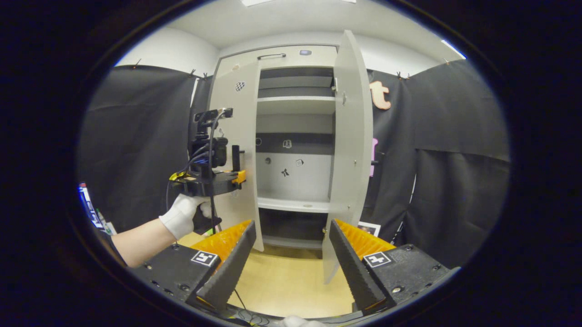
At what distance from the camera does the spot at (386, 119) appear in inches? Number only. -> 34.0
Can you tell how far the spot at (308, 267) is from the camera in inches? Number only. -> 22.0
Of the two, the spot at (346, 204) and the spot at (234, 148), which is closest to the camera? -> spot at (346, 204)
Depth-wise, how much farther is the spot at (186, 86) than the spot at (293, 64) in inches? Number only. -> 13.9
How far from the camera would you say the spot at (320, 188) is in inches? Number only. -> 32.1
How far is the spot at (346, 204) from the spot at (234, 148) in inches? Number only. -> 11.5
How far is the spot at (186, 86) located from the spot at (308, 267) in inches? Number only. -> 63.8
